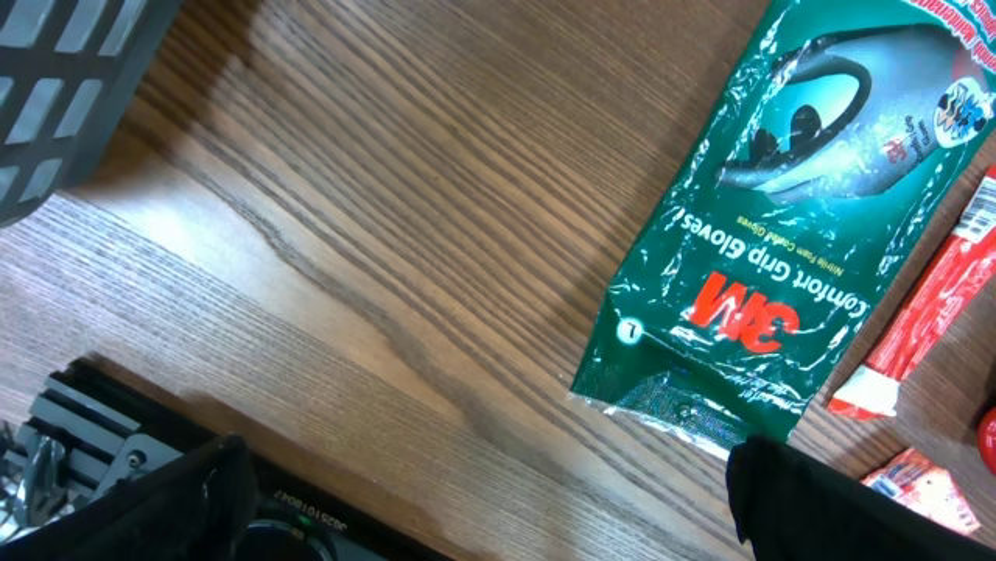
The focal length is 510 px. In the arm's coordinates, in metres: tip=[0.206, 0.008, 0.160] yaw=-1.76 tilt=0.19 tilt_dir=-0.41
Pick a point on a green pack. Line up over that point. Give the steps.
Green pack: pixel (848, 125)
Where the gripper would land: (483, 257)
Offset right in the image ≈ 0.172 m
Offset up in the image ≈ 0.069 m
Image right, in the arm's axes = (cos(yaw), sin(yaw)) = (cos(-1.76), sin(-1.76)) = (-0.188, -0.982)
Image up, in the arm's axes = (-sin(yaw), cos(yaw)) = (0.982, -0.188)
Move = offset right × image right + offset up × image up = 0.172 × (-0.188, -0.982) + 0.069 × (0.982, -0.188) = (0.035, -0.182) m
New position = tip + move = (0.206, 0.008) + (0.035, -0.182) = (0.241, -0.174) m
Length of the move = √(0.035² + (-0.182)²) = 0.185 m
Lined up to begin with (within 0.02 m)? 0.185 ≥ 0.02, so no
